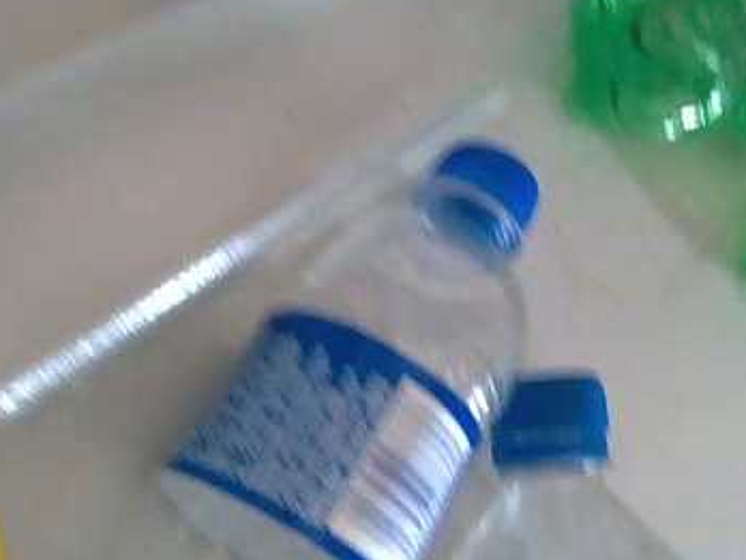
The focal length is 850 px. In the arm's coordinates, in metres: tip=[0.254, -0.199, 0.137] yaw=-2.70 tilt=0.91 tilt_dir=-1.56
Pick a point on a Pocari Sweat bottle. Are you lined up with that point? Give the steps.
Pocari Sweat bottle: pixel (251, 535)
Going straight down, the gripper lands at: (217, 529)
Offset right in the picture ≈ 0.005 m
Offset up in the picture ≈ -0.001 m
Picture right, in the arm's axes = (cos(yaw), sin(yaw)) = (cos(-2.70), sin(-2.70)) = (-0.904, -0.427)
Picture up, in the arm's axes = (-sin(yaw), cos(yaw)) = (0.427, -0.904)
Move = offset right × picture right + offset up × picture up = 0.005 × (-0.904, -0.427) + (-0.001) × (0.427, -0.904) = (-0.005, -0.001) m
Target = tip + move = (0.254, -0.199) + (-0.005, -0.001) = (0.249, -0.200) m
Distance to move = √((-0.005)² + (-0.001)²) = 0.005 m
Lined up (within 0.02 m)? 0.005 < 0.02, so yes
